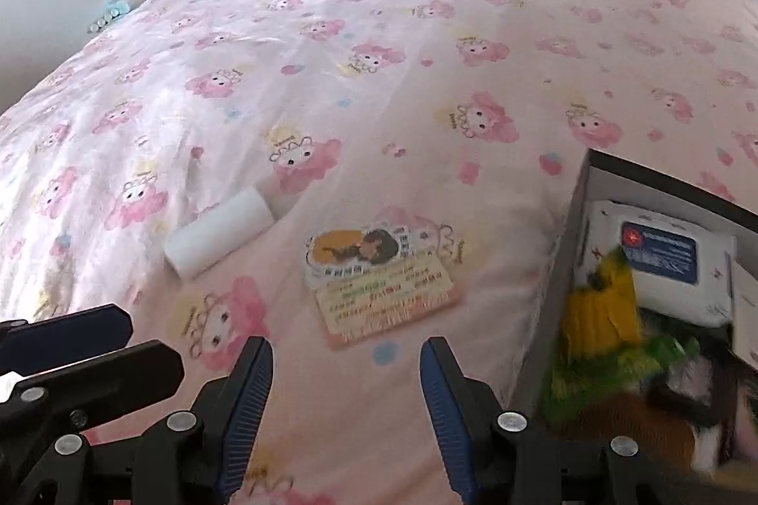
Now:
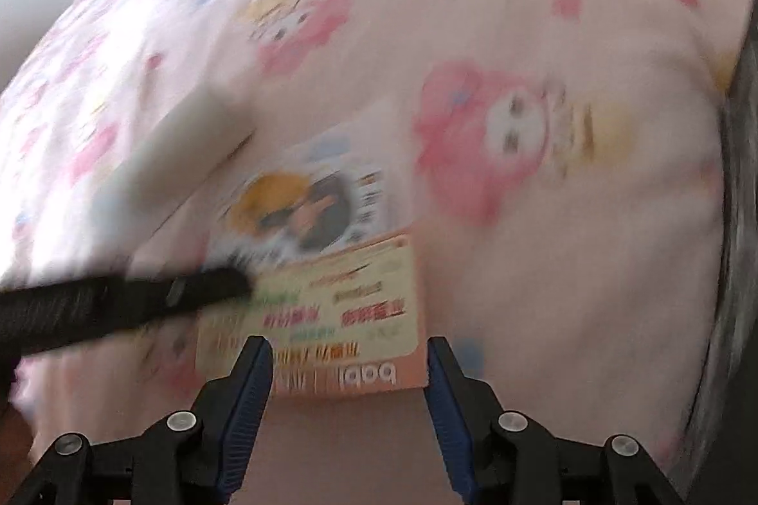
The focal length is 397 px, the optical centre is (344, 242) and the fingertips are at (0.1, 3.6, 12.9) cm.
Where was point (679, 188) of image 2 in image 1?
[508, 283]
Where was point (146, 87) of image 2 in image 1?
[190, 171]
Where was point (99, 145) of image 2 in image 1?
[151, 204]
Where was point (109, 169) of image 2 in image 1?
[163, 226]
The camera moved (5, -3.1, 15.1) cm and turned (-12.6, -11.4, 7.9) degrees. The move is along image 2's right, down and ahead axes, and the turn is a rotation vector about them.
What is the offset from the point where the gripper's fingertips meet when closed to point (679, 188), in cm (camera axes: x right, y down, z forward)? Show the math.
Same point in image 1: (508, 283)
Lens distortion: too large to triangulate
Depth by eye ≈ 12.3 cm
Right of the camera ≈ 14.3 cm
Down from the camera ≈ -2.3 cm
Offset = (right, down, depth) − fingertips = (14.3, -2.3, 12.3) − (0.1, 3.6, 12.9) = (14.2, -5.9, -0.6) cm
Between the fingers? no
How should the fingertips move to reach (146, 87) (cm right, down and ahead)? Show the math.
Same point in image 1: (190, 171)
Lens distortion: too large to triangulate
Depth by eye ≈ 26.5 cm
Right of the camera ≈ -15.5 cm
Down from the camera ≈ -12.2 cm
Offset = (right, down, depth) − fingertips = (-15.5, -12.2, 26.5) − (0.1, 3.6, 12.9) = (-15.6, -15.8, 13.6) cm
Between the fingers? no
